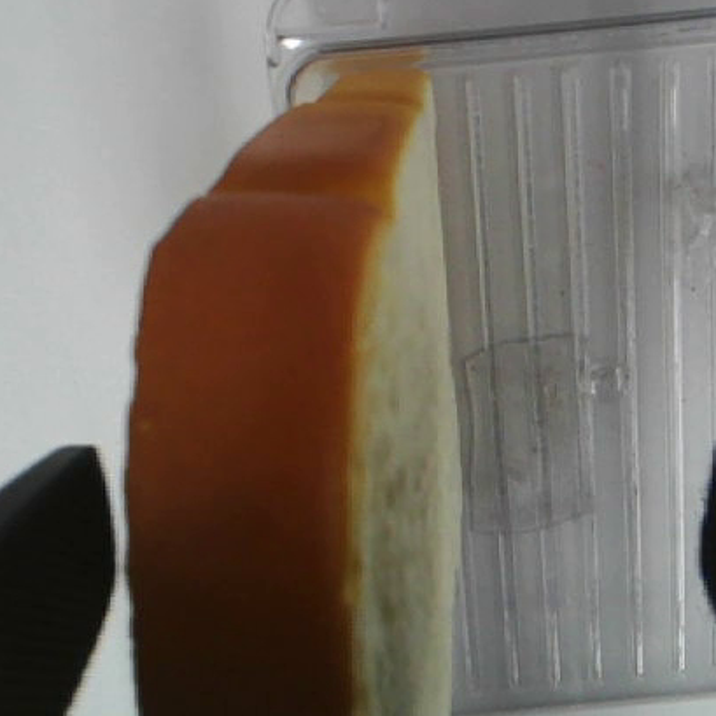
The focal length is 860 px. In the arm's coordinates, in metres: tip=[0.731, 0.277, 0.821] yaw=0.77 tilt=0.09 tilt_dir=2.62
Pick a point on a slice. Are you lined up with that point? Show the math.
Slice: pixel (294, 471)
Going straight down, the gripper lands at: (408, 302)
Offset right in the picture ≈ -0.010 m
Offset up in the picture ≈ 0.026 m, ignoring height (the point only appears below the landing spot because of the viewpoint)
Picture right, in the arm's axes = (cos(yaw), sin(yaw)) = (cos(0.77), sin(0.77)) = (0.718, 0.696)
Picture up, in the arm's axes = (-sin(yaw), cos(yaw)) = (-0.696, 0.718)
Move = offset right · picture right + offset up · picture up = -0.010 · (0.718, 0.696) + 0.026 · (-0.696, 0.718) = (-0.025, 0.012) m
New position = tip + move = (0.731, 0.277) + (-0.025, 0.012) = (0.706, 0.289) m
Distance to move = √((-0.025)² + 0.012²) = 0.028 m
Lined up (within 0.02 m)? 0.028 ≥ 0.02, so no
